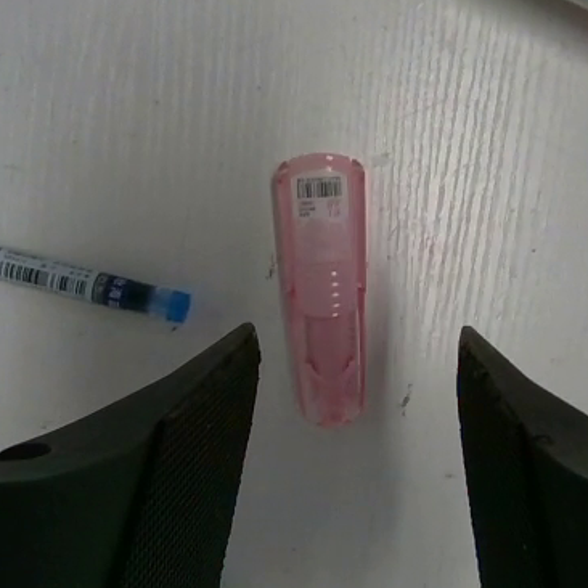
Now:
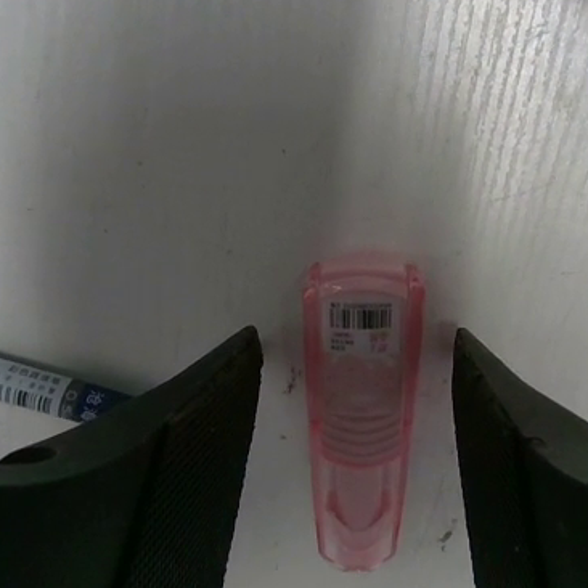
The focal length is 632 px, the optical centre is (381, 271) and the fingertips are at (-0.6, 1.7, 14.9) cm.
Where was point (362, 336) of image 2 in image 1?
[321, 203]
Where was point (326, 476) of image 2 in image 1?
[302, 328]
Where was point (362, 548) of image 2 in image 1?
[336, 398]
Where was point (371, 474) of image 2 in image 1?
[337, 320]
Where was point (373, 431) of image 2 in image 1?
[336, 282]
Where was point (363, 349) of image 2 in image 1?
[323, 214]
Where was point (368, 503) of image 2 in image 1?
[338, 348]
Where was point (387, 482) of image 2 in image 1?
[351, 329]
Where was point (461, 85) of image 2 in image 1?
[376, 37]
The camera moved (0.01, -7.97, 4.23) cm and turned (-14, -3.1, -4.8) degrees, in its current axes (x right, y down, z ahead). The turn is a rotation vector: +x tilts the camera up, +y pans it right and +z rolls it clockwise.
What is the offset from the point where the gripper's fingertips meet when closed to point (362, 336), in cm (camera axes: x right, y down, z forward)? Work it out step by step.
Same point in image 1: (321, 203)
Lens distortion: small
Without the rotation = (321, 203) rotated by (14, 3.1, 4.8) degrees = (366, 36)
Disparity in y = 36 - 336 = -300 px
Pixels from centre = 36 - 271 = -235 px
Depth = (focal length · move down - pixels from centre · move ahead) / disparity = (632 · (-7.97) - (-235) · 4.23) / (-300) = (-5037.04 - (-994.05)) / (-300) = -4042.99 / (-300) = 13.5 cm
Right of the camera = (x - centre x) · depth / focal length = (362 - 381) · 13.5 / 632 = -0.4 cm
Down from the camera = (y - centre y) · depth / focal length = (336 - 271) · 13.5 / 632 = 1.4 cm
From the fingertips = (right, down, depth) - fingertips = (-0.4, 1.4, 13.5) - (-0.6, 1.7, 14.9) = (0.2, -0.3, -1.4) cm
Would the fingertips close on that exact spot? maybe
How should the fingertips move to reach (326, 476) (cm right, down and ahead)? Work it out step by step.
Same point in image 1: (302, 328)
Lens distortion: small
Without the rotation = (302, 328) rotated by (14, 3.1, 4.8) degrees = (338, 167)
Disparity in y = 167 - 476 = -309 px
Pixels from centre = 167 - 271 = -104 px
Depth = (focal length · move down - pixels from centre · move ahead) / disparity = (632 · (-7.97) - (-104) · 4.23) / (-309) = (-5037.04 - (-439.92)) / (-309) = -4597.12 / (-309) = 14.9 cm
Right of the camera = (x - centre x) · depth / focal length = (326 - 381) · 14.9 / 632 = -1.3 cm
Down from the camera = (y - centre y) · depth / focal length = (476 - 271) · 14.9 / 632 = 4.8 cm
From the fingertips = (right, down, depth) - fingertips = (-1.3, 4.8, 14.9) - (-0.6, 1.7, 14.9) = (-0.7, 3.1, 0.0) cm
Would the fingertips close on that exact spot? no
